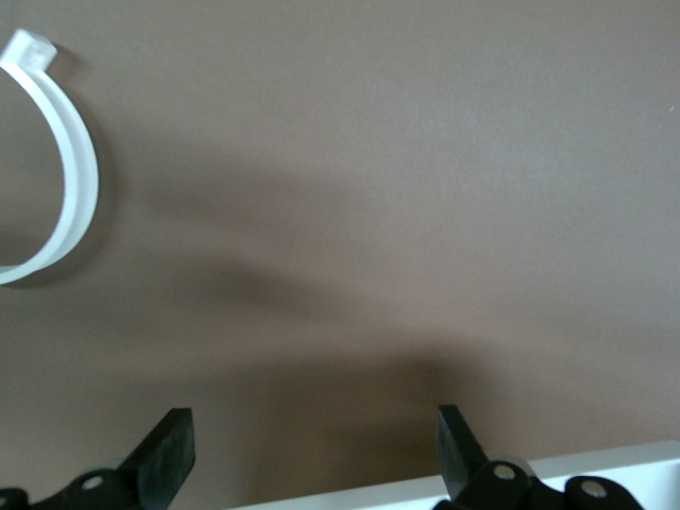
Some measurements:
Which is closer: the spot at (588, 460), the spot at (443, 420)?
spot at (443, 420)
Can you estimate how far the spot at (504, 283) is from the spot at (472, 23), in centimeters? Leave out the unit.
17.9
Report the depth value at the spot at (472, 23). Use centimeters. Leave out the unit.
26.3
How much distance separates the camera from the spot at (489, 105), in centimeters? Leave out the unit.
27.6
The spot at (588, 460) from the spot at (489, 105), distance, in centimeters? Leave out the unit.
21.8
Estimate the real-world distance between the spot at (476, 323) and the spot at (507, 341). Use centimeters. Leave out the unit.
3.0
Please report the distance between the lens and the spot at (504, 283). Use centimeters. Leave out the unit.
30.8
